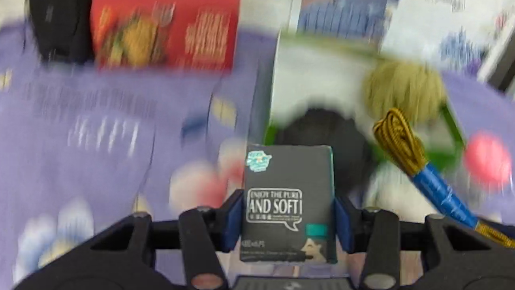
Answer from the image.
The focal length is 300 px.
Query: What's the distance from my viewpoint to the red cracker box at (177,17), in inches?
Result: 14.9in
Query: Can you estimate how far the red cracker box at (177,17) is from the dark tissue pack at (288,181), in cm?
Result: 34.3cm
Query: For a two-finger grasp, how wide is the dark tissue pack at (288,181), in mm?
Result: 41mm
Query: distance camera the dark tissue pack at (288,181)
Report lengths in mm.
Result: 138mm
